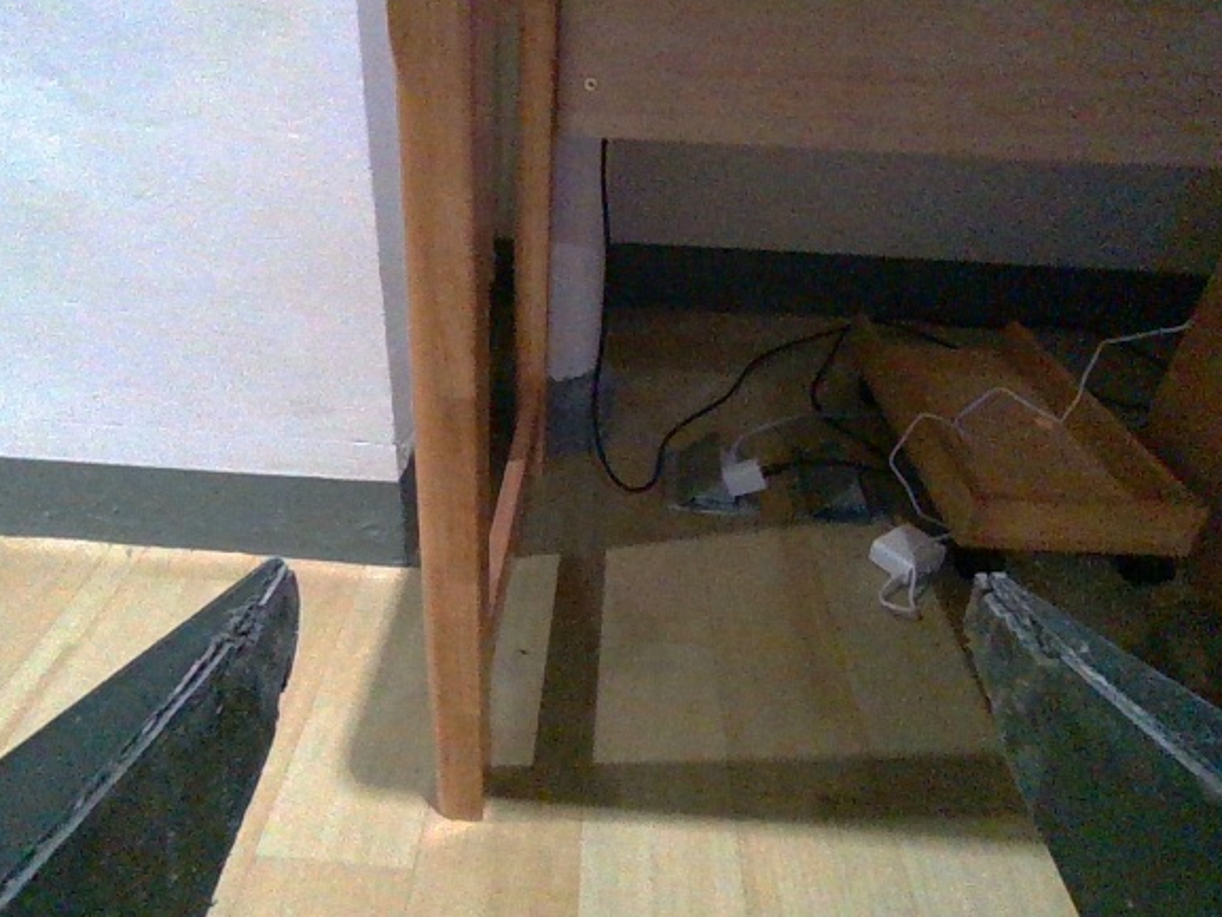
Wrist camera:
**Could you tell me the width of the white plug adapter? Answer in a sentence.**
For the white plug adapter, the width is 6.7 cm.

**which one closer to camera, the white plug adapter or the desk leg? Answer in a sentence.**
When the white plug adapter and the desk leg are compared by distance to the camera, the closer is the desk leg.

**Between the white plug adapter at column 907, row 551 and the desk leg at column 435, row 369, how far is it? Answer in a sentence.**
In the real scene, the desk leg and the white plug adapter are separated by 68.2 cm, point to point.

